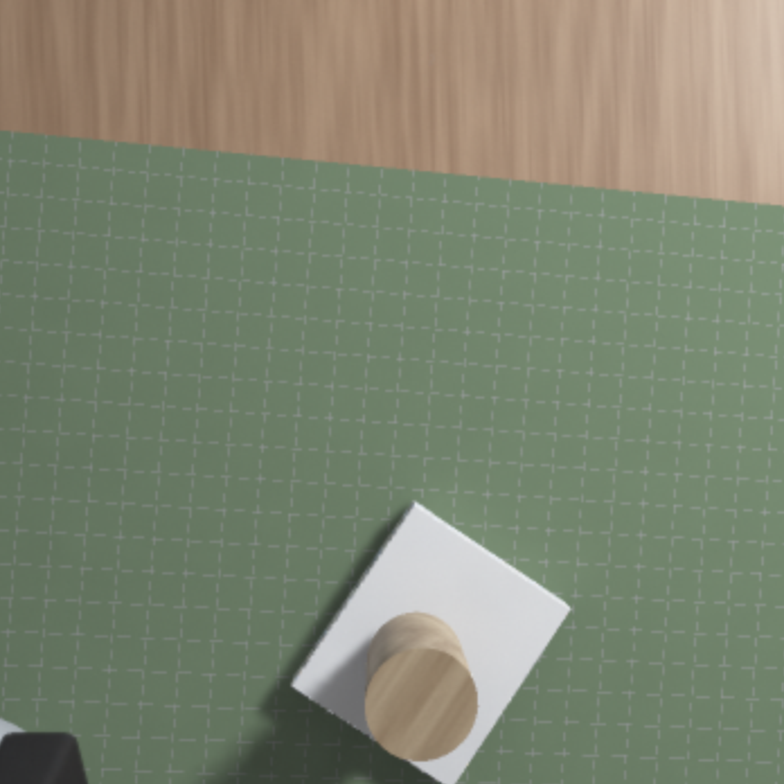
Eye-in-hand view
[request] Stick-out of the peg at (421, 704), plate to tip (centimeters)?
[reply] 5 cm
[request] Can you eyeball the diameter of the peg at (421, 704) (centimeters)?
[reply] 3 cm
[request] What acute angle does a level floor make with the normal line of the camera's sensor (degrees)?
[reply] 89 degrees
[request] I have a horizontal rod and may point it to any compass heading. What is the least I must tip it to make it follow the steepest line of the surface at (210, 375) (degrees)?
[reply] 0 degrees
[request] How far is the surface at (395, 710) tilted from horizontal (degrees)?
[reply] 0 degrees
